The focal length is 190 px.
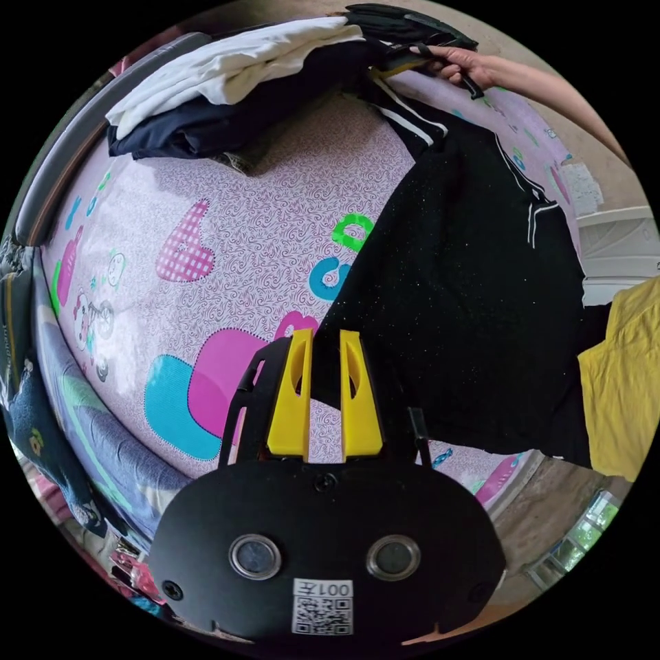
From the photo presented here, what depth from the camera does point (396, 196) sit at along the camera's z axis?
0.189 m

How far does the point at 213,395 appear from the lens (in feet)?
0.666

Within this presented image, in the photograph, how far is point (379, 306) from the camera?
0.689 feet

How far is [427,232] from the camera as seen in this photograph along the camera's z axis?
0.656 ft

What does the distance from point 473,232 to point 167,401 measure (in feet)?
1.609

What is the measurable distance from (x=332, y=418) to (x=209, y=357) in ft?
0.538

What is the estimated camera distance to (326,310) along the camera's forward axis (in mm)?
206

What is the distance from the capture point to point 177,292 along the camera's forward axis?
185 millimetres

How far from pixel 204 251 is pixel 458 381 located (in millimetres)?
367

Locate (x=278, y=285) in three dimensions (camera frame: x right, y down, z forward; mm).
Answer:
(-60, -54, 198)

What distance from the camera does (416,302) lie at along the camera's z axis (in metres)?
0.213

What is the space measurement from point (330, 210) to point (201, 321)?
195mm

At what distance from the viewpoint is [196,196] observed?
0.560ft

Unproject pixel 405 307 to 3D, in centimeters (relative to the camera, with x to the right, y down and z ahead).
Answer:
(8.3, -3.2, 21.3)

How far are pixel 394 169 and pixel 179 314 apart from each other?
33.1cm

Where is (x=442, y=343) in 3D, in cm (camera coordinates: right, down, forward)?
(13.8, 1.0, 22.3)

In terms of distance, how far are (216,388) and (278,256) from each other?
170 millimetres

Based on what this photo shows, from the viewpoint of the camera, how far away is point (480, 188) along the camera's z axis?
0.654ft
